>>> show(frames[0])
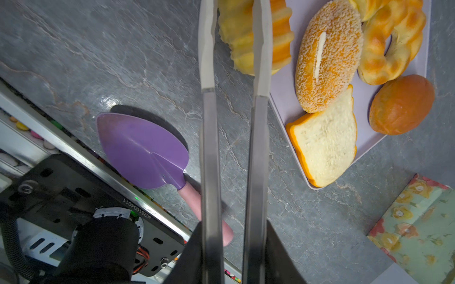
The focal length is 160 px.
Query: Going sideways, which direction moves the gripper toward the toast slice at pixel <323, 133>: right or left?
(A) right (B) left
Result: (A) right
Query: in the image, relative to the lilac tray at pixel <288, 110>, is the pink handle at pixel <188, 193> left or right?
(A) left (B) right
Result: (A) left
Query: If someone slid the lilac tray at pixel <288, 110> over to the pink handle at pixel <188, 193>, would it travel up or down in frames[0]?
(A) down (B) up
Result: (A) down
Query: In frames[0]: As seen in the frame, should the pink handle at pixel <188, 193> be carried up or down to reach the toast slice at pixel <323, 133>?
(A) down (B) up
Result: (B) up
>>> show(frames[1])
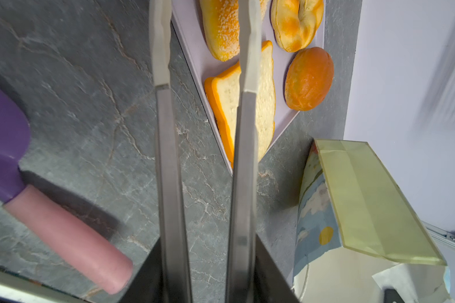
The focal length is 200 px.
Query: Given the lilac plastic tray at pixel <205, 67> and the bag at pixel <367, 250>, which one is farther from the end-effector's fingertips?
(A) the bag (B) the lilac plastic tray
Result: (A) the bag
